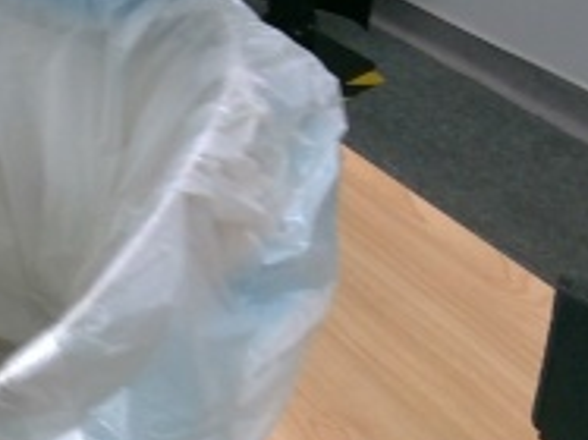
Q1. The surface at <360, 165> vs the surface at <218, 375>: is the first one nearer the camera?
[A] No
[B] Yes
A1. [A] No

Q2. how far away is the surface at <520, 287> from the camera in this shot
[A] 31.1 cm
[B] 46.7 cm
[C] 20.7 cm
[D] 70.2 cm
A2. [B] 46.7 cm

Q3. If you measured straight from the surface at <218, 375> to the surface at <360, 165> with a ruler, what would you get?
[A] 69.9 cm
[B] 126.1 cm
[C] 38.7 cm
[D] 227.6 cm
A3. [C] 38.7 cm

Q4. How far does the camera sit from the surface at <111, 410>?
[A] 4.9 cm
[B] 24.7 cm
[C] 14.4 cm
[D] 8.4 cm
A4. [C] 14.4 cm

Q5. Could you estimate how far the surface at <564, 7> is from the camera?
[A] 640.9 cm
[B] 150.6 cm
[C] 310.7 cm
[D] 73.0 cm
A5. [B] 150.6 cm

